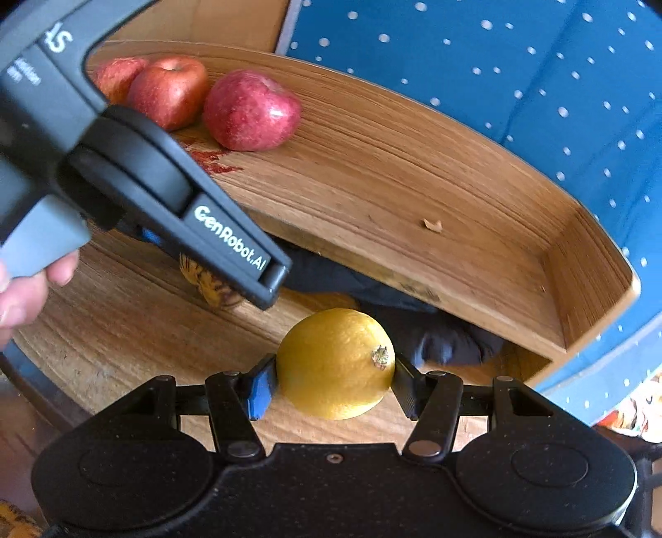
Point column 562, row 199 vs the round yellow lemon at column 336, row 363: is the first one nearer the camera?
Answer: No
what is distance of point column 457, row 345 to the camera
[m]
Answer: 0.196 m
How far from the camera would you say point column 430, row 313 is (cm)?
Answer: 19.8 cm
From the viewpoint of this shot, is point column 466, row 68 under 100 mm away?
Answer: No
